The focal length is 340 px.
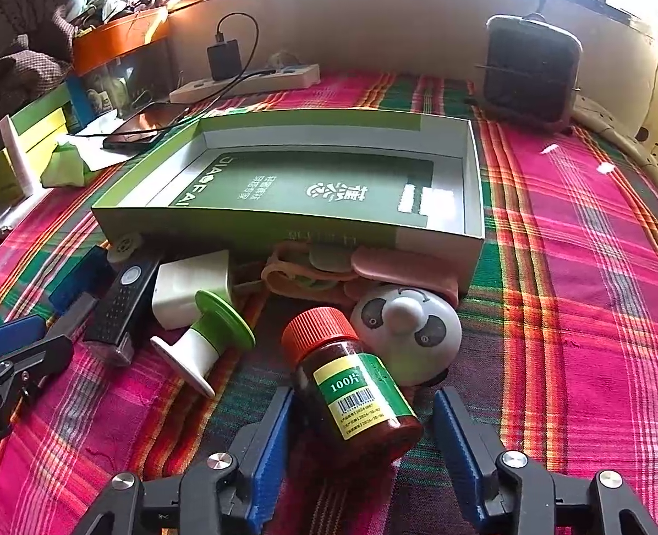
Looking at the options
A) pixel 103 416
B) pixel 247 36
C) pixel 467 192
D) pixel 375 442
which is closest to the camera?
pixel 375 442

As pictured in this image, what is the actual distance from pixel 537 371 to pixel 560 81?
33.0 cm

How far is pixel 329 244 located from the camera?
155 mm

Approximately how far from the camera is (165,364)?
144mm

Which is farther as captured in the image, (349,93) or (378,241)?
(349,93)

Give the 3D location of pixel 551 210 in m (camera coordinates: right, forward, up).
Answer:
(0.158, 0.204, 0.046)

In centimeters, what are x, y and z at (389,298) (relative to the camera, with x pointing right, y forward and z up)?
(2.4, 13.2, -1.2)

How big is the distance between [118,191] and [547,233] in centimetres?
29.8

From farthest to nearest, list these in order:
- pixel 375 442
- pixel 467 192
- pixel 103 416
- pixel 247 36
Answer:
pixel 247 36 > pixel 467 192 > pixel 103 416 > pixel 375 442

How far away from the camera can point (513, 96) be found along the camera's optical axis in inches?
12.03

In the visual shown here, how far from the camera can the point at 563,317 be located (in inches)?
5.47

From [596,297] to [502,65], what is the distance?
288mm

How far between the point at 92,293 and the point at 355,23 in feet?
1.818

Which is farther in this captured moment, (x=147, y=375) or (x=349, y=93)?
(x=349, y=93)

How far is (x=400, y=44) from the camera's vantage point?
47.3cm

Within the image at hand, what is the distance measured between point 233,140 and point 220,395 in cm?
24.5

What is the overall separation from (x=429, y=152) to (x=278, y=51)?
464mm

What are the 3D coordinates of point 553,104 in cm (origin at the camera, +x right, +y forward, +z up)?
(23.9, 28.4, 19.1)

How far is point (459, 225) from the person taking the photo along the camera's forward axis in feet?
0.627

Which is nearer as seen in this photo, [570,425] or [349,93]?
[570,425]

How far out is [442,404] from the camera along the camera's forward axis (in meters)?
0.099

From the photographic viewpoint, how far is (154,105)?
17.28 inches

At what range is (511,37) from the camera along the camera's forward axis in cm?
26.6
